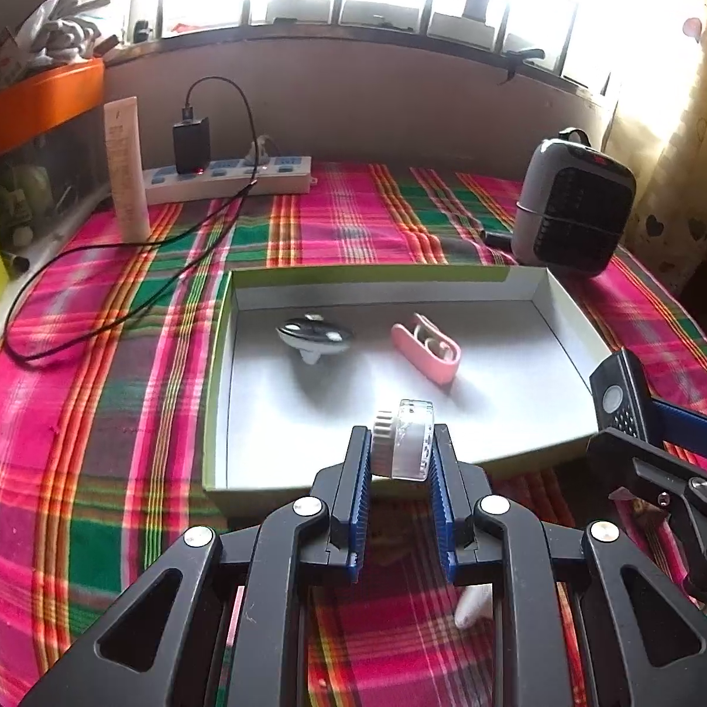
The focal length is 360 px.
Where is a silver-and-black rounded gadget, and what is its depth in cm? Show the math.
Position in the image: (313, 336)
Opposite edges: (289, 346), (340, 325)
Apparent size = √((340 - 289)² + (346 - 325)²) = 55 px
True size ≈ 3.2 cm
Depth = focal length × true size / apparent size = 360 × 3.2 / 55 = 20.9 cm
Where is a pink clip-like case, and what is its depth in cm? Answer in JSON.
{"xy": [427, 350], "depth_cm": 21.2}
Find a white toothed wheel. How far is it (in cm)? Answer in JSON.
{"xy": [406, 438], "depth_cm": 10.7}
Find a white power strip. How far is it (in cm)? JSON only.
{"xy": [228, 177], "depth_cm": 35.1}
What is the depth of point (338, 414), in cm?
19.2
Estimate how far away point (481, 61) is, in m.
0.452
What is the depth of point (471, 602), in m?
0.116
